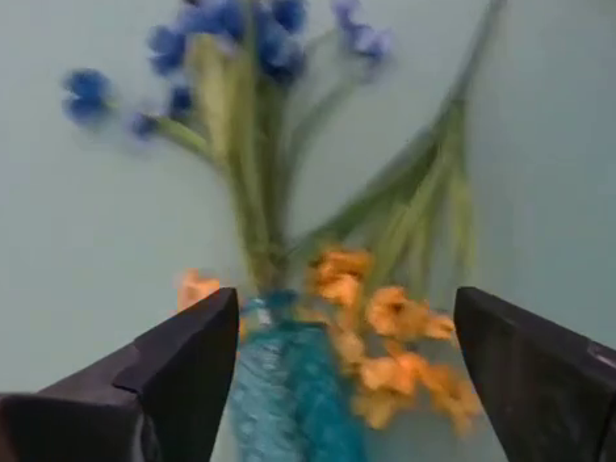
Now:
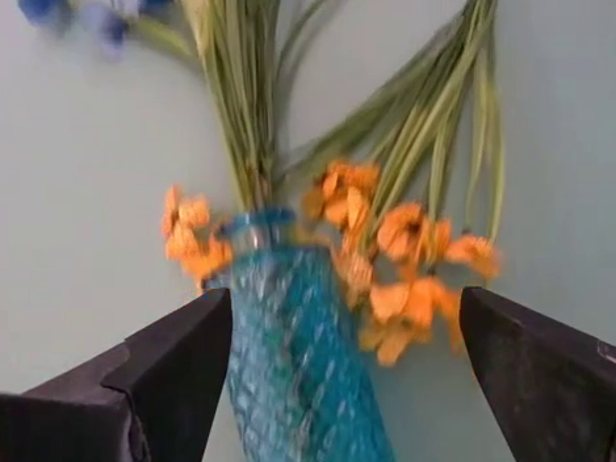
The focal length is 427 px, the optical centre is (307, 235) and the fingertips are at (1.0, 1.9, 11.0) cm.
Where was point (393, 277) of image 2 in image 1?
[381, 351]
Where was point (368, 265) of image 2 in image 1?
[359, 340]
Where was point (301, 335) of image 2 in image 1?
[303, 404]
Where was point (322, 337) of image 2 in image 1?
[321, 406]
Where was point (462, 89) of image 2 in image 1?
[438, 190]
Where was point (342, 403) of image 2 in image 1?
out of view
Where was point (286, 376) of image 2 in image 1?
[292, 440]
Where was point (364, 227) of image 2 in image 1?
[355, 306]
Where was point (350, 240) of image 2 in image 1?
[344, 319]
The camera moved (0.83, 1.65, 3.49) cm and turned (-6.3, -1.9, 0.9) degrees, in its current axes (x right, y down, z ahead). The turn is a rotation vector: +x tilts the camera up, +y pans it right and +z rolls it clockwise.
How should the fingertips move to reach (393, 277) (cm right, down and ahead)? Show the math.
Match in image 1: (381, 351)
Lens distortion: small
Without the rotation = (381, 351) rotated by (6.3, 1.9, -0.9) degrees = (395, 301)
Shift in y = 301 − 277 = 24 px
Pixels from centre = 301 − 235 = 66 px
Depth = (focal length × move down − pixels from centre × move ahead) / shift = (427 × 1.65 − 66 × 3.49) / 24 = (704.55 − 230.34) / 24 = 474.21 / 24 = 19.8 cm
Right of the camera = (x − centre x) × depth / focal length = (393 − 307) × 19.8 / 427 = 4.0 cm
Down from the camera = (y − centre y) × depth / focal length = (277 − 235) × 19.8 / 427 = 1.9 cm
From the fingertips = (right, down, depth) − fingertips = (4.0, 1.9, 19.8) − (1.0, 1.9, 11.0) = (3.0, 0.0, 8.8) cm
Between the fingers? no
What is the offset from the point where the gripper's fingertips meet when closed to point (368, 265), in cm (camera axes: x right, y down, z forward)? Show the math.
Match in image 1: (359, 340)
Lens distortion: small
Without the rotation = (359, 340) rotated by (6.3, 1.9, -0.9) degrees = (373, 291)
Shift in y = 291 − 265 = 26 px
Pixels from centre = 291 − 235 = 56 px
Depth = (focal length × move down − pixels from centre × move ahead) / shift = (427 × 1.65 − 56 × 3.49) / 26 = (704.55 − 195.44) / 26 = 509.11 / 26 = 19.6 cm
Right of the camera = (x − centre x) × depth / focal length = (368 − 307) × 19.6 / 427 = 2.8 cm
Down from the camera = (y − centre y) × depth / focal length = (265 − 235) × 19.6 / 427 = 1.4 cm
From the fingertips = (right, down, depth) − fingertips = (2.8, 1.4, 19.6) − (1.0, 1.9, 11.0) = (1.8, -0.5, 8.6) cm
Between the fingers? no
